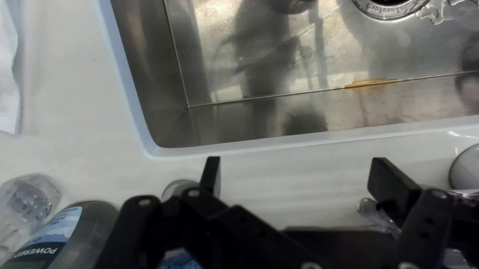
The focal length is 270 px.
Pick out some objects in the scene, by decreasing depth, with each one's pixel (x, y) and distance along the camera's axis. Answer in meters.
1. stainless steel sink: [203, 72]; 0.380 m
2. clear plastic bottle: [26, 200]; 0.247 m
3. white paper towel: [9, 92]; 0.214 m
4. dish soap bottle: [75, 238]; 0.213 m

